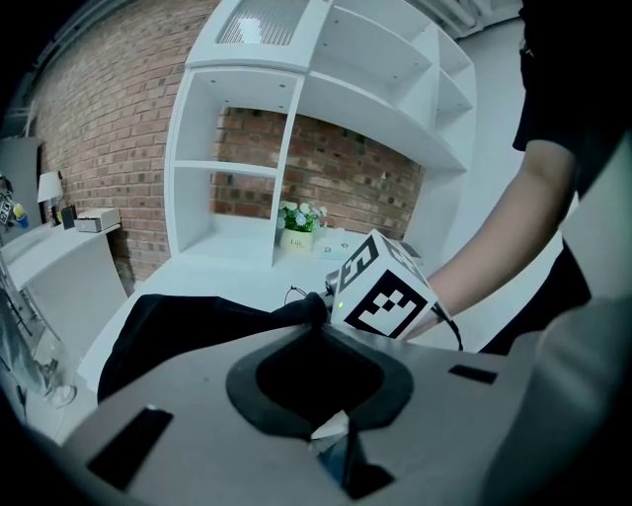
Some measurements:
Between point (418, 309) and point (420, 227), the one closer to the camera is point (418, 309).
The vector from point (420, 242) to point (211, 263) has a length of 88.4 cm.
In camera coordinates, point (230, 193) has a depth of 56.5 cm.
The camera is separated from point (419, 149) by 46.5 cm.
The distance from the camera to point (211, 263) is 35.1 cm.
